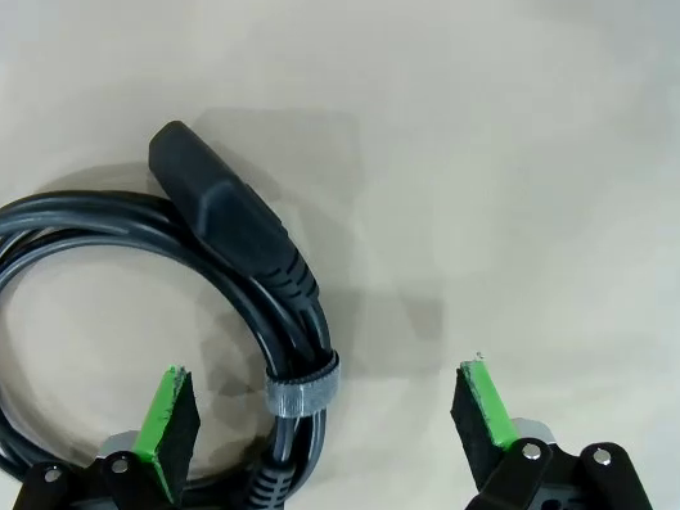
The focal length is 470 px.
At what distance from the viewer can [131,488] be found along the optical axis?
82mm

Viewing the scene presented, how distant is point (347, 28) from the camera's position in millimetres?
121

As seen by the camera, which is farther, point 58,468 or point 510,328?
point 510,328

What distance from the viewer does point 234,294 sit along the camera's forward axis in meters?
0.126

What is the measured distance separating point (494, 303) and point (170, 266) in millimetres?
109

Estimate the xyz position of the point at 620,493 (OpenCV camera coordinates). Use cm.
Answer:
(6.0, 5.0, 7.7)

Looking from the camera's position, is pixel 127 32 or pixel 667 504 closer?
pixel 127 32

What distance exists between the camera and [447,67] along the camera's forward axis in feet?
0.417

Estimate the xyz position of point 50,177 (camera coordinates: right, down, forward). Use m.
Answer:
(-0.091, -0.024, 0.126)

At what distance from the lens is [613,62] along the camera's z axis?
0.130 metres

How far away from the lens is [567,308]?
16.0 cm

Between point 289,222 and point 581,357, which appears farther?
point 581,357

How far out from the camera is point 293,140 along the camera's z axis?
5.14 inches

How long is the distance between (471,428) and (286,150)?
0.311ft

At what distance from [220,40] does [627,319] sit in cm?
18.1

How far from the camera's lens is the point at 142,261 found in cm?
13.8

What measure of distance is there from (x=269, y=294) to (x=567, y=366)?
0.125 meters

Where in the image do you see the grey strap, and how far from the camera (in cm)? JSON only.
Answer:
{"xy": [302, 387], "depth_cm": 13.1}

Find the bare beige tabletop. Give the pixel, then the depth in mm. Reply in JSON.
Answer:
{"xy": [532, 132], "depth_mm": 136}
